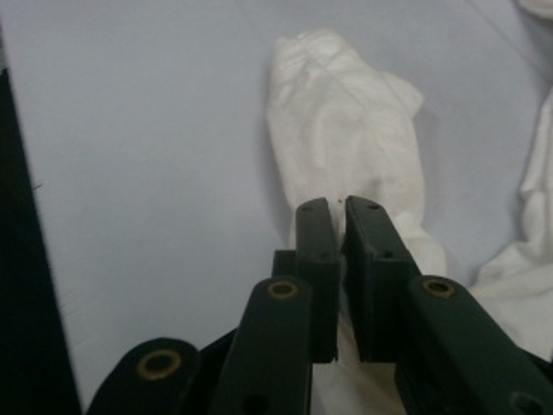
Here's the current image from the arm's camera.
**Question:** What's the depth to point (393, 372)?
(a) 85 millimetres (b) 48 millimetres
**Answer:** (a) 85 millimetres

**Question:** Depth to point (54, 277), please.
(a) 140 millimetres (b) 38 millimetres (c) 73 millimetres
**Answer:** (a) 140 millimetres

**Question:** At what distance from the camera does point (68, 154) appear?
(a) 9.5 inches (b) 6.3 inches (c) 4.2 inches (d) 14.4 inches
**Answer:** (b) 6.3 inches

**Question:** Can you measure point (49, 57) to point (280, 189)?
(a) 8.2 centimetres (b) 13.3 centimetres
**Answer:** (b) 13.3 centimetres

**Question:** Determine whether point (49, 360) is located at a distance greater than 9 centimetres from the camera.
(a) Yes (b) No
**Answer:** (a) Yes

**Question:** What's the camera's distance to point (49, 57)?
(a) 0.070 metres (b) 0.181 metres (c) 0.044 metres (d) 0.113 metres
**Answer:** (b) 0.181 metres

